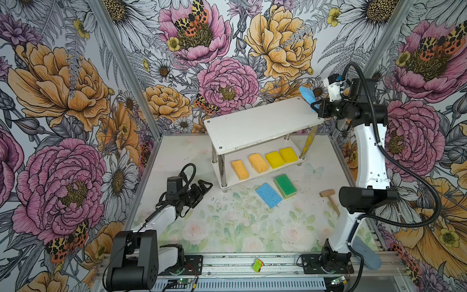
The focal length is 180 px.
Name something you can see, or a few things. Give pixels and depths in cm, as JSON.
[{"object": "orange sponge", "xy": [238, 165], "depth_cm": 96.5}, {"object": "green sponge", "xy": [286, 188], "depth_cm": 94.1}]
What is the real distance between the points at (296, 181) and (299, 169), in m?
0.09
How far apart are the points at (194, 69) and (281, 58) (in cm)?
43.8
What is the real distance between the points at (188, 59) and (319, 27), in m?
0.62
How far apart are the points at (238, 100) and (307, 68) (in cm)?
40.7
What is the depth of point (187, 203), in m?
0.77
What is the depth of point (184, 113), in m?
1.16
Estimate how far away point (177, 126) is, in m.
1.24
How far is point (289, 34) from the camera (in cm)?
84.1
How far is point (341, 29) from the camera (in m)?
0.82
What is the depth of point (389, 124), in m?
0.83
